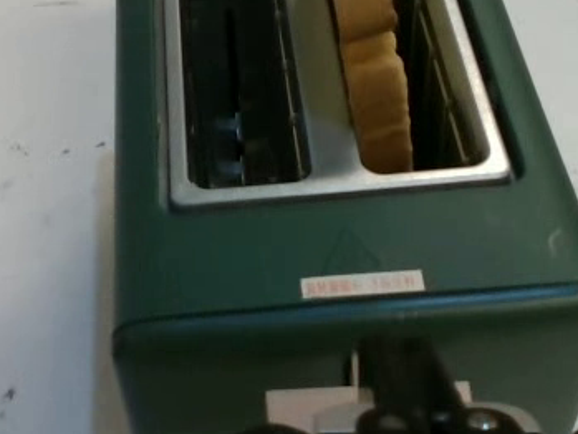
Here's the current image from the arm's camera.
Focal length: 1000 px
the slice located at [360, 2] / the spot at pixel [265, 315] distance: 9 centimetres
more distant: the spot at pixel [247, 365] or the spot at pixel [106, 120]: The spot at pixel [106, 120]
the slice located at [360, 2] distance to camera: 26 centimetres
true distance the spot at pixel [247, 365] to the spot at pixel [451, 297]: 5 centimetres
